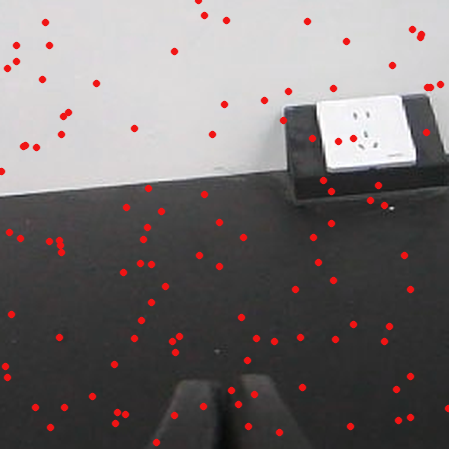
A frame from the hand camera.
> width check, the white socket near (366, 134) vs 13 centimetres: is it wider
no
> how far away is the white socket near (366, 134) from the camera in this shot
about 81.4 centimetres
